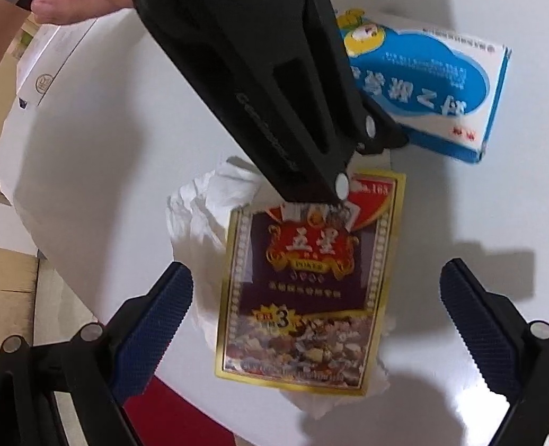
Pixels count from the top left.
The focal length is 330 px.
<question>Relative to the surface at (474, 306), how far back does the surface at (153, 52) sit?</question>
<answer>around 155 mm</answer>
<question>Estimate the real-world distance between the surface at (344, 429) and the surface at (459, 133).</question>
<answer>around 149 mm</answer>
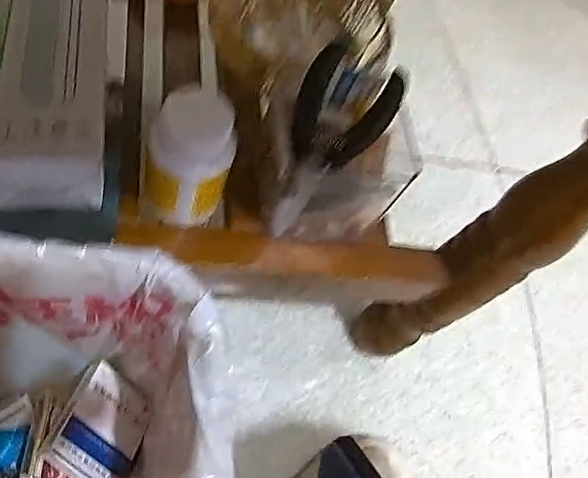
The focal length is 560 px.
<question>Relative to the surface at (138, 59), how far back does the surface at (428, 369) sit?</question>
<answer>around 161 mm</answer>
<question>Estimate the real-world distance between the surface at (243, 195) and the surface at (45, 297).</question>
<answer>around 148 mm</answer>
